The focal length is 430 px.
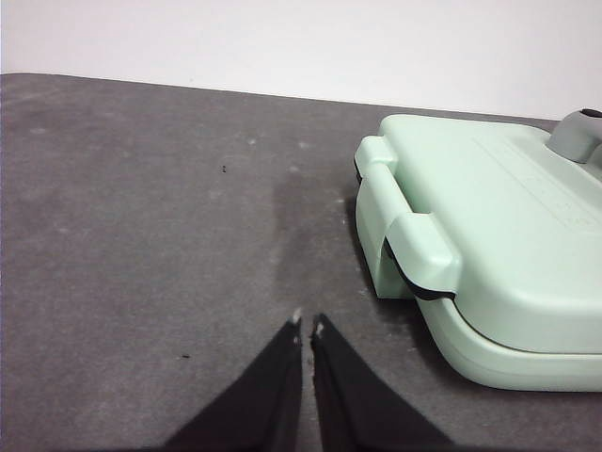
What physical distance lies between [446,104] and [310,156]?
0.352 meters

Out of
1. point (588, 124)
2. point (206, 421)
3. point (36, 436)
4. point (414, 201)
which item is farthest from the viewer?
point (588, 124)

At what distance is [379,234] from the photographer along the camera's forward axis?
289mm

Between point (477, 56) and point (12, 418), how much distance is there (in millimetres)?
742

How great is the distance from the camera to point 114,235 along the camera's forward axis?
335 mm

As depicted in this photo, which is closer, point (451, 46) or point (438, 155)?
point (438, 155)

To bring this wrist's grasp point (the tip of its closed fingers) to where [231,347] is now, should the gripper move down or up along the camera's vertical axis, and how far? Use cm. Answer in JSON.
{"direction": "down", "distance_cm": 4.4}

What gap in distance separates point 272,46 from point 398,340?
531 mm

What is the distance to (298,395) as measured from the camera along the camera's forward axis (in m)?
0.109

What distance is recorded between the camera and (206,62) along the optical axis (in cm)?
66.4

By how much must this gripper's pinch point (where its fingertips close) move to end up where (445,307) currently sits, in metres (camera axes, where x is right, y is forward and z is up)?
(0.076, 0.117, -0.016)

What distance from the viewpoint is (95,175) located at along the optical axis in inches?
16.14

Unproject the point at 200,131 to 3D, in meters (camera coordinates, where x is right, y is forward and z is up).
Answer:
(-0.134, 0.532, 0.118)

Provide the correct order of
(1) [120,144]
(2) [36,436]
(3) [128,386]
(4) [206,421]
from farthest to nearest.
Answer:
(1) [120,144] > (3) [128,386] > (2) [36,436] > (4) [206,421]

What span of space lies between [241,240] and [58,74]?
0.511 metres

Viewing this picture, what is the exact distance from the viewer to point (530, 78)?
2.373 ft

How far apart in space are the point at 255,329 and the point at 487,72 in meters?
0.637

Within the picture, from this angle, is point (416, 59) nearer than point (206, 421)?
No

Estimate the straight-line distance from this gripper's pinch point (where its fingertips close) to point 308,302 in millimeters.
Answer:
177

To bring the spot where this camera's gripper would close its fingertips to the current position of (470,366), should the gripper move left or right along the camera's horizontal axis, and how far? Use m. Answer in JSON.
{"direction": "right", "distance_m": 0.086}

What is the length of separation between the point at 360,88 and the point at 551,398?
0.565 meters

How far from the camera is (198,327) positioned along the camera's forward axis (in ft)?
0.879

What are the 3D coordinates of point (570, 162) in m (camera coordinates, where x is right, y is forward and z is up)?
(0.207, 0.339, 0.050)

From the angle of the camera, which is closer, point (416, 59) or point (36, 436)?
point (36, 436)

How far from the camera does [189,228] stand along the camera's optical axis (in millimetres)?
356

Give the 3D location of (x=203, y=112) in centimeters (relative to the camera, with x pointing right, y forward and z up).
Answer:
(-14.4, 58.8, 15.6)

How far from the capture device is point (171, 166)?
17.47 inches
